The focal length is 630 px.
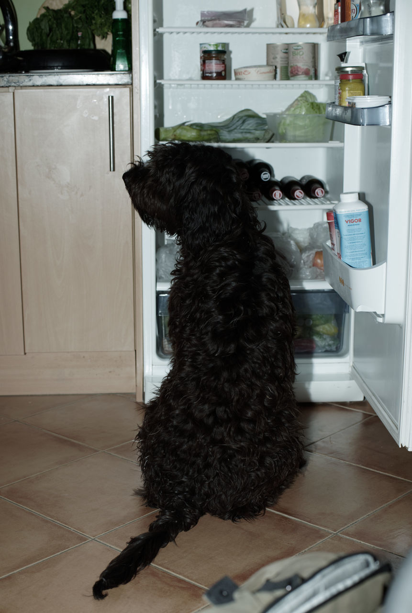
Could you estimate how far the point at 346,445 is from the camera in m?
2.43

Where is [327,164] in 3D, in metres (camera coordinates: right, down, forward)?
(0.58, -0.68, 3.01)

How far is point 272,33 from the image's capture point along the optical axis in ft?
8.61

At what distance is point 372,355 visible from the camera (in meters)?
2.40

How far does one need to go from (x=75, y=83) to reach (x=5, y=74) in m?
0.29

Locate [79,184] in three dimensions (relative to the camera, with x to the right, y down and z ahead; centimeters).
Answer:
(-55, -53, 274)

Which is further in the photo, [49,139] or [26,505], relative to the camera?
[49,139]

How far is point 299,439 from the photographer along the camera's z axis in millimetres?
1983

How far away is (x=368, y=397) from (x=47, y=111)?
1.76 metres

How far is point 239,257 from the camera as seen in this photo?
1.74 m

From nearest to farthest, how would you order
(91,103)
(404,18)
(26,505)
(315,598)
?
(315,598) → (404,18) → (26,505) → (91,103)

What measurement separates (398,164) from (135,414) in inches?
61.6

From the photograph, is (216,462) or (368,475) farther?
(368,475)

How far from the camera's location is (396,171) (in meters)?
1.75

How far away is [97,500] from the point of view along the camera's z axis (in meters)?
2.04

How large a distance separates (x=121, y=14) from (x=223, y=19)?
1.42ft

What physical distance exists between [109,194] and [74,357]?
0.77 m

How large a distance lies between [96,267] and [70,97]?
2.39ft

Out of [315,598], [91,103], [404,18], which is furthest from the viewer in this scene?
[91,103]

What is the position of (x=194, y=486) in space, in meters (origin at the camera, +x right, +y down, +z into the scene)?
(-0.03, 0.51, 1.79)

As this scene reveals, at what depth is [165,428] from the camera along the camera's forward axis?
1.84 m

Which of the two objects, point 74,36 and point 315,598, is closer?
point 315,598

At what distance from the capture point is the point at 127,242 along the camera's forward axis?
2803 millimetres
